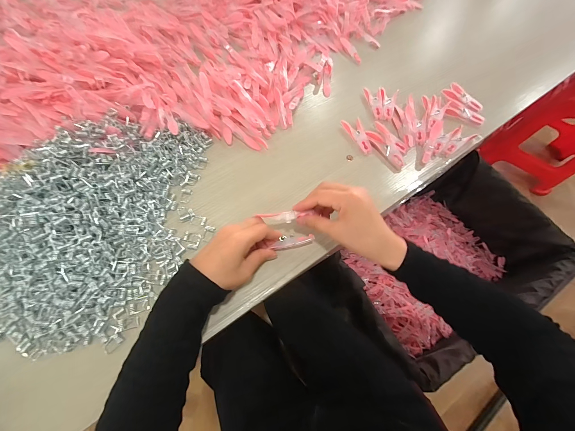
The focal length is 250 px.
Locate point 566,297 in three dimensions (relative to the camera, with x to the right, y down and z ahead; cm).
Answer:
(119.0, 34.9, 106.8)

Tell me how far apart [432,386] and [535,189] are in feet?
4.170

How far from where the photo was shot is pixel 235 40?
537mm

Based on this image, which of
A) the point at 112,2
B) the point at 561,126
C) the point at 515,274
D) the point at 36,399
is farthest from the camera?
the point at 561,126

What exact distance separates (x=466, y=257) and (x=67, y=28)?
1.249m

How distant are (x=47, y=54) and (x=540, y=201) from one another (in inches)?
76.59

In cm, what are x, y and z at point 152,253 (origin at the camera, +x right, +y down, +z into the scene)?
(-18.4, 5.2, 34.4)

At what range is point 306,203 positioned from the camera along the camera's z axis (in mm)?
316

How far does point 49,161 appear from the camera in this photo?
339 millimetres

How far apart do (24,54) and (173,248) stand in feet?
1.386

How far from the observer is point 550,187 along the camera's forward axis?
1.215 m

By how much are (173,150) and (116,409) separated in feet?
1.107

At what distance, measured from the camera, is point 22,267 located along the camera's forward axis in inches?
12.34

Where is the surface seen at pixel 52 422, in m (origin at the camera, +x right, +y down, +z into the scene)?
(-0.263, 0.233, 0.281)

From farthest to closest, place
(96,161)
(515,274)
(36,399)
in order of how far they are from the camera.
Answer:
(515,274) > (96,161) > (36,399)

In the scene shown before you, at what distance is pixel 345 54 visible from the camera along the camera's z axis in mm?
544

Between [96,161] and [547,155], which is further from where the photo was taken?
[547,155]

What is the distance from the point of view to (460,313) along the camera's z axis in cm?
30.5

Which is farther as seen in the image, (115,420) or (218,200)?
(218,200)

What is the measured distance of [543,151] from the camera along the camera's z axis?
4.386 ft

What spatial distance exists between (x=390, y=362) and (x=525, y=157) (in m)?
1.304

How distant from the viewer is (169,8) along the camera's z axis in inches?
21.65
